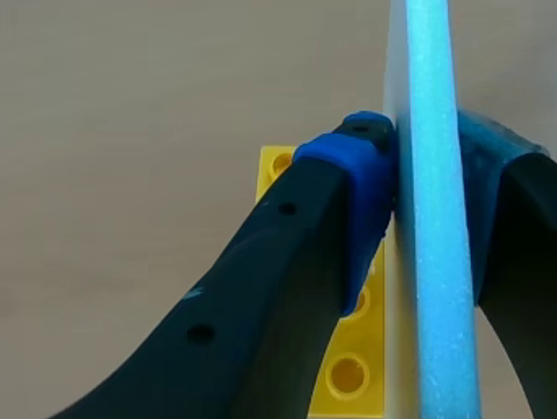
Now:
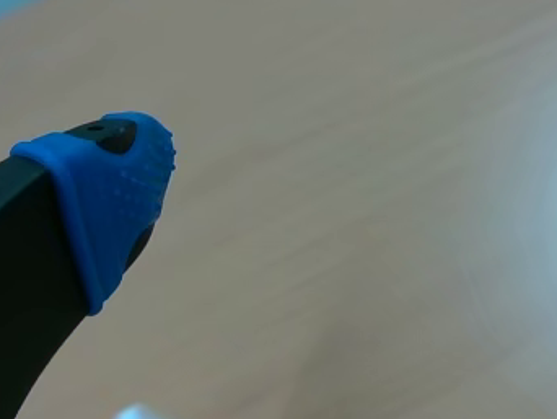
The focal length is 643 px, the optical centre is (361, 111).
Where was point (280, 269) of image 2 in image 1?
out of view
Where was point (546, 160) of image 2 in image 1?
out of view
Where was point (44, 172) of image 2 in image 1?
on the gripper
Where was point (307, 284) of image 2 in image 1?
out of view
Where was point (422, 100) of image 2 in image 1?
out of view
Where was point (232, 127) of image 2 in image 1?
out of view
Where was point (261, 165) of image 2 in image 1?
out of view
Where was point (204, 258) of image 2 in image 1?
out of view
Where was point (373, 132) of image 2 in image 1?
out of view
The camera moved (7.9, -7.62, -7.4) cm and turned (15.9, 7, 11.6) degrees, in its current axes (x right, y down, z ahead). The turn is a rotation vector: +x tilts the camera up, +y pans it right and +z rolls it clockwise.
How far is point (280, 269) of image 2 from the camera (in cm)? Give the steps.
Same point in image 1: out of view, so can't triangulate
Depth: about 31.4 cm
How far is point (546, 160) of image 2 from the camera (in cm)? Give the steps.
Same point in image 1: out of view, so can't triangulate
Depth: about 31.5 cm
